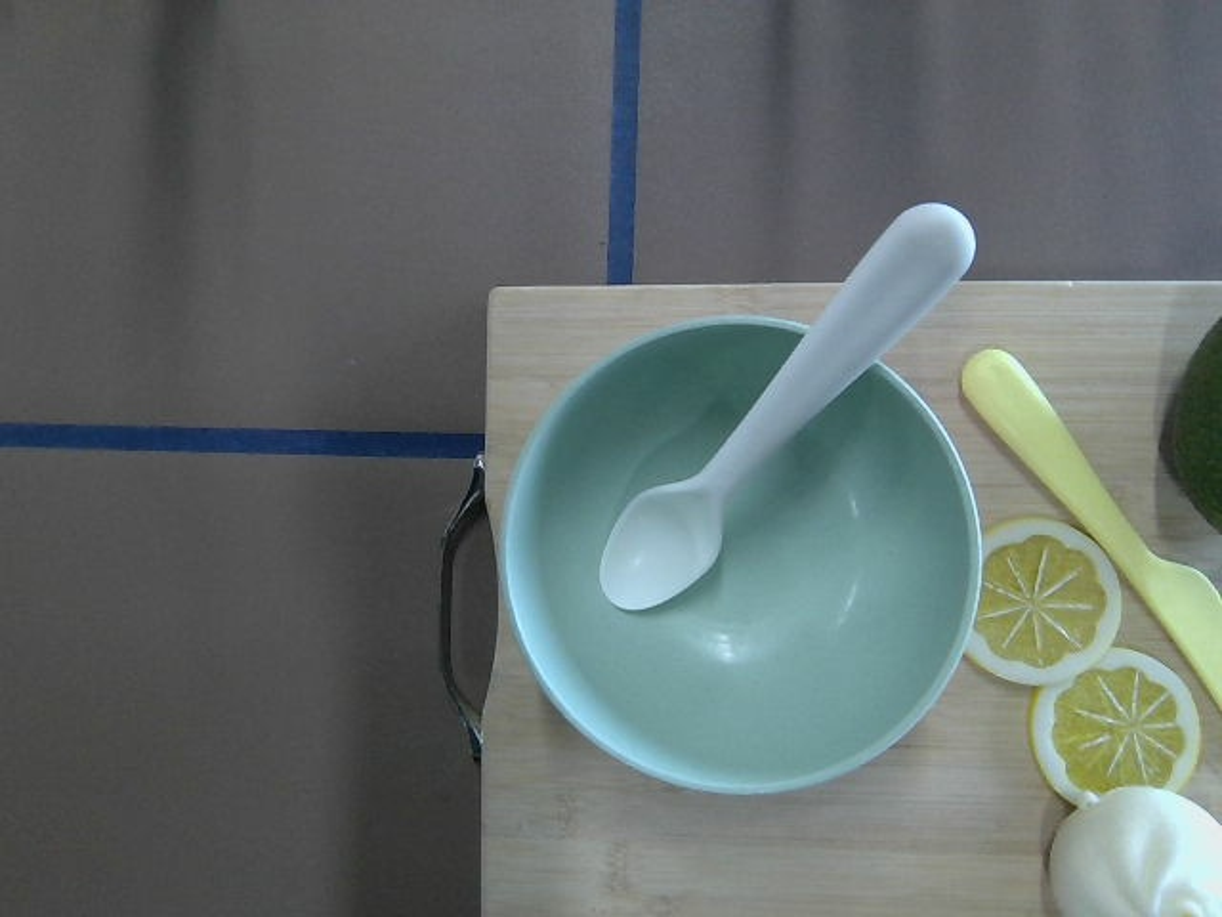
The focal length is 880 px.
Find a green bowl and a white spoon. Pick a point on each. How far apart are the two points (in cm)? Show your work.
Green bowl: pixel (795, 663), depth ≈ 28.7 cm
White spoon: pixel (663, 545), depth ≈ 29.0 cm
Offset in the image plane ≈ 5.7 cm
Depth offset = 29.0 − 28.7 = 0.3 cm
Total distance = √(offset in the image plane² + depth offset²) = √(5.7² + 0.3²) = 5.7 cm
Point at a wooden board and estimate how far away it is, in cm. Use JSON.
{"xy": [940, 830], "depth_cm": 31.6}
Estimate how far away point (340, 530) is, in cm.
35.0
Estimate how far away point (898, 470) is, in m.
0.267
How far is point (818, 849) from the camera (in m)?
0.318
